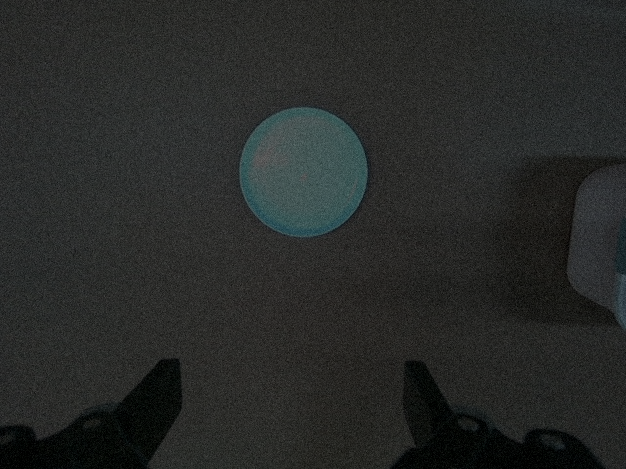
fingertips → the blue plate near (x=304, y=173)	16.9 inches
